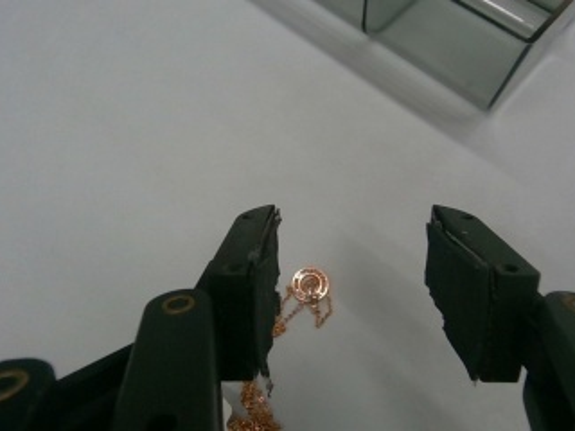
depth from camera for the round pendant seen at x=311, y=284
0.138 metres
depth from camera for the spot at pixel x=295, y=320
0.135 metres
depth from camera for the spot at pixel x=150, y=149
0.165 metres
